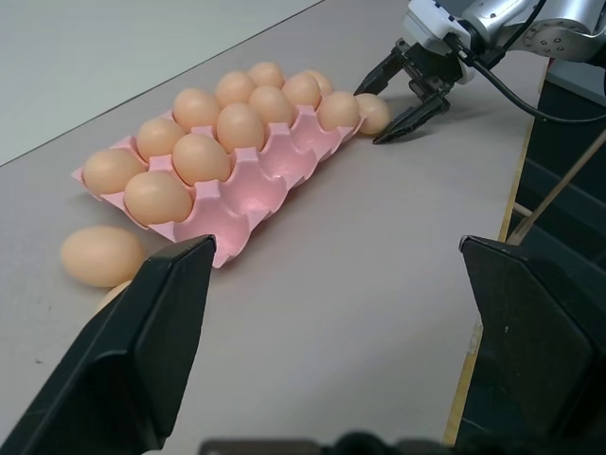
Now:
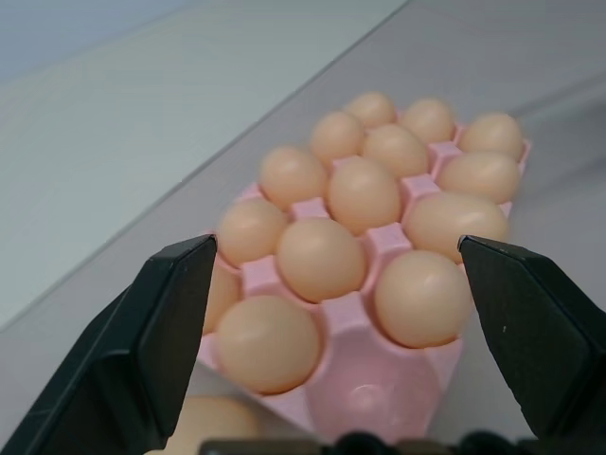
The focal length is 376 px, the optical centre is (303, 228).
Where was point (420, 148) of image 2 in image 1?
[287, 106]
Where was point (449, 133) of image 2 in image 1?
[315, 100]
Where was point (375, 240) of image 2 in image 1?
[237, 154]
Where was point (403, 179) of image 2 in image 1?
[269, 123]
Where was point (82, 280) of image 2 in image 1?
[31, 160]
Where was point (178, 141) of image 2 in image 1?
[117, 72]
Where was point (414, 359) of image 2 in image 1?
[242, 219]
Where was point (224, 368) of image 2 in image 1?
[129, 208]
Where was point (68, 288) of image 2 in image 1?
[19, 164]
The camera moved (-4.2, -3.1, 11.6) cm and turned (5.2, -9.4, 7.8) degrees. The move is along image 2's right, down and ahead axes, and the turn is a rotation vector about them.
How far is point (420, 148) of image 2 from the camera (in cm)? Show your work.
Match in image 1: (287, 106)
Lens distortion: small
With the camera's turn undone = (287, 106) rotated by (-5.2, 9.4, -7.8) degrees = (335, 141)
Shift in x = 335 − 420 = -85 px
Pixels from centre = 335 − 303 = 32 px
Depth = (focal length × move right − pixels from centre × move ahead) / shift = (376 × (-4.2) − 32 × 11.6) / (-85) = (-1579.2 − 371.2) / (-85) = -1950.4 / (-85) = 22.9 cm
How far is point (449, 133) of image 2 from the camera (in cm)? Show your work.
Match in image 1: (315, 100)
Lens distortion: small
With the camera's turn undone = (315, 100) rotated by (-5.2, 9.4, -7.8) degrees = (361, 131)
Shift in x = 361 − 449 = -88 px
Pixels from centre = 361 − 303 = 58 px
Depth = (focal length × move right − pixels from centre × move ahead) / shift = (376 × (-4.2) − 58 × 11.6) / (-88) = (-1579.2 − 672.8) / (-88) = -2252 / (-88) = 25.6 cm
